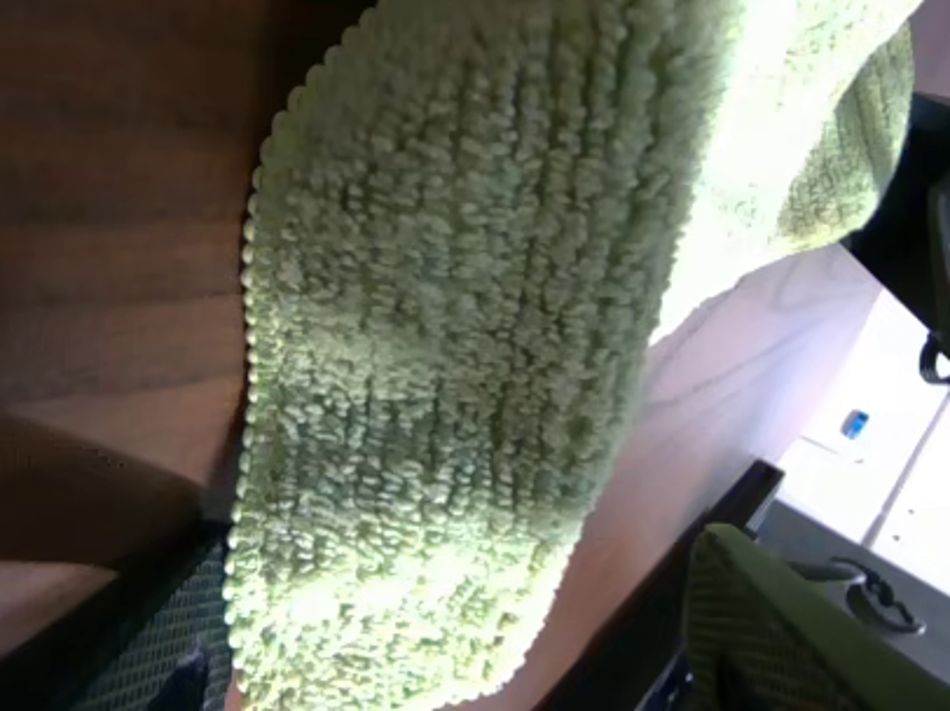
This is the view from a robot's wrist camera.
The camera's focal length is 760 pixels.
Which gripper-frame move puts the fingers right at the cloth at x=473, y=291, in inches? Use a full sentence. Getting the fingertips onto the cloth at x=473, y=291 requires moving 0.1in right, 1.6in up and 0.1in back.
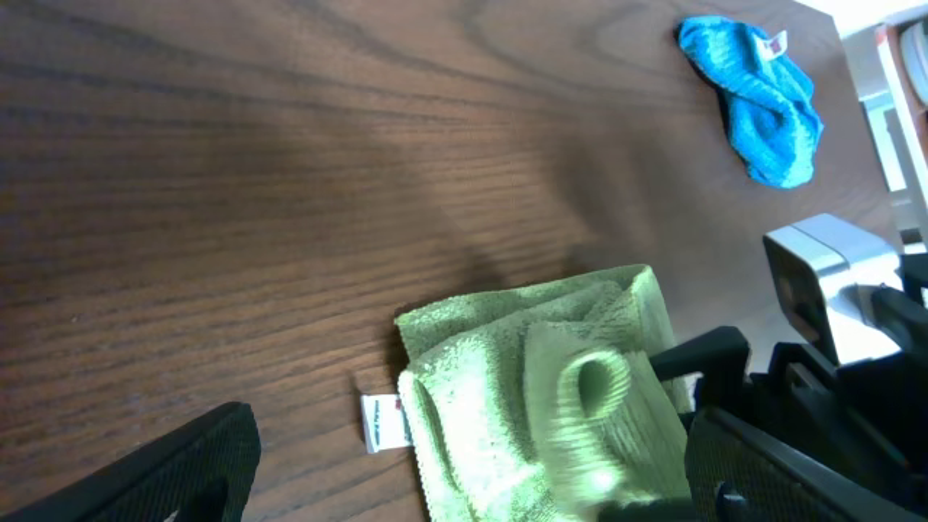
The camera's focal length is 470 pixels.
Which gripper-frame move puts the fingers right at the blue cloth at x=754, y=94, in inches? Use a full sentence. Getting the fingertips onto the blue cloth at x=754, y=94 requires moving 9.7in right, 1.0in up and 13.9in forward.
